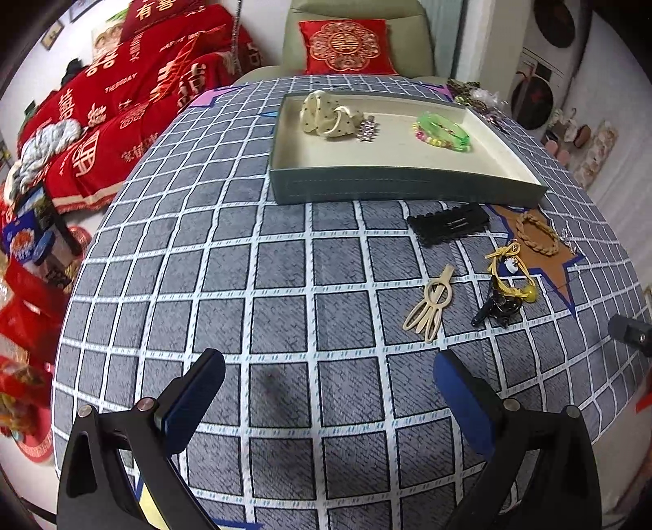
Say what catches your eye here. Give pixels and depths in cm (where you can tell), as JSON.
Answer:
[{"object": "green bangle", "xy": [445, 130]}, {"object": "cream hair clip", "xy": [430, 303], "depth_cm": 15.2}, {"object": "small silver clip", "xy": [368, 130], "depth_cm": 25.7}, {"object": "cream bow", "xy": [326, 116], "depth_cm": 22.8}, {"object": "yellow cord", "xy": [510, 271]}, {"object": "braided bracelet", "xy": [537, 232]}]

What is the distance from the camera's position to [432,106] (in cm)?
29.9

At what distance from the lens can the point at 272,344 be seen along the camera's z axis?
0.141 meters

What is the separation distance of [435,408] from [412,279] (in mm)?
86

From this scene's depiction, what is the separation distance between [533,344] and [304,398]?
0.543 ft

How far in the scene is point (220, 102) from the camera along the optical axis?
37.2 cm

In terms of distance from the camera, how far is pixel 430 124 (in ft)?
0.814

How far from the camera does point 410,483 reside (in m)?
0.098

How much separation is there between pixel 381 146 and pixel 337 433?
0.889 feet

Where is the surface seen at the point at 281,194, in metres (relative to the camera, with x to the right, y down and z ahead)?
(-0.038, -0.068, 0.191)

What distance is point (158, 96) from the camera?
743mm

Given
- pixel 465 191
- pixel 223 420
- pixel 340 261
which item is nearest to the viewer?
pixel 223 420

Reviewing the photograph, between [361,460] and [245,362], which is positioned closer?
[361,460]

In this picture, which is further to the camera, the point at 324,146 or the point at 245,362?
the point at 324,146

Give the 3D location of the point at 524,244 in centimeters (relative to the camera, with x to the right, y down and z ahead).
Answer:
(18.6, -3.3, 18.5)

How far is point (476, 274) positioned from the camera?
166mm

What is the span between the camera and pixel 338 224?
0.610 feet

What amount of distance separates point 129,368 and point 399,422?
0.178 metres
